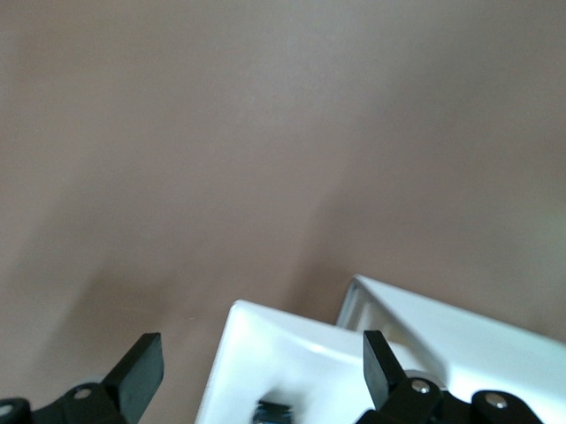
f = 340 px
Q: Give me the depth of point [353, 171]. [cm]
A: Maybe 50.8 cm.
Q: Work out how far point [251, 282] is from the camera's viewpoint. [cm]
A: Its depth is about 51.6 cm.
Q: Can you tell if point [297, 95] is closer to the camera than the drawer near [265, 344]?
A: No
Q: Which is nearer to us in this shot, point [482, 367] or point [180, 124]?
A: Point [482, 367] is closer to the camera.
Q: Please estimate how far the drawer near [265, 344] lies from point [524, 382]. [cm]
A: About 20.5 cm, straight-line.
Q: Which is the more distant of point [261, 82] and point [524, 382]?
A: Point [261, 82] is farther.
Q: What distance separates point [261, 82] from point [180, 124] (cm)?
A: The distance is about 13.0 cm.
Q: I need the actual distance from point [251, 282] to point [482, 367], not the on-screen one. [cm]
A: That's roughly 32.4 cm.
